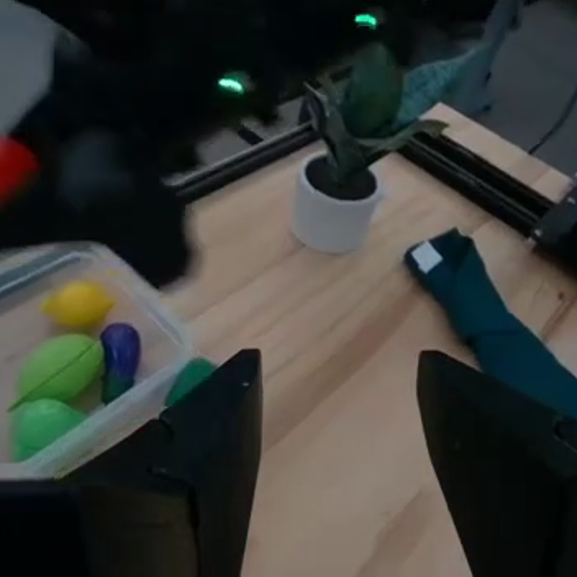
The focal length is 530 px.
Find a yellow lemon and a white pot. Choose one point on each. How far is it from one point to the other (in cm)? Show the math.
Yellow lemon: at (77, 305), depth ~ 46.4 cm
White pot: at (331, 222), depth ~ 58.0 cm
Offset in the image plane ~ 24.7 cm
Depth offset = 58.0 - 46.4 = 11.6 cm
Total distance = sqrt(offset in the image plane**2 + depth offset**2) = sqrt(24.7**2 + 11.6**2) = 27.3 cm
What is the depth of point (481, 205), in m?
0.728
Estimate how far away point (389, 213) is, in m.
0.684
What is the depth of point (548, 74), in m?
3.371
